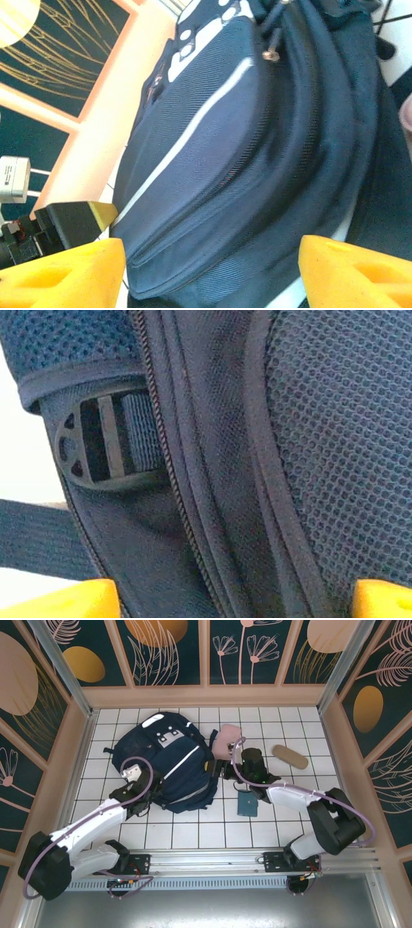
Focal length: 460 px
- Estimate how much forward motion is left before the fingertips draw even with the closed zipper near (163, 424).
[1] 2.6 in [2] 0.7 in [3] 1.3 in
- 3
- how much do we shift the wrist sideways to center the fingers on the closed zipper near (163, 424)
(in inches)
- left 0.7 in
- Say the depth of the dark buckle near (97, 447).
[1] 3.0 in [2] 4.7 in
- 2
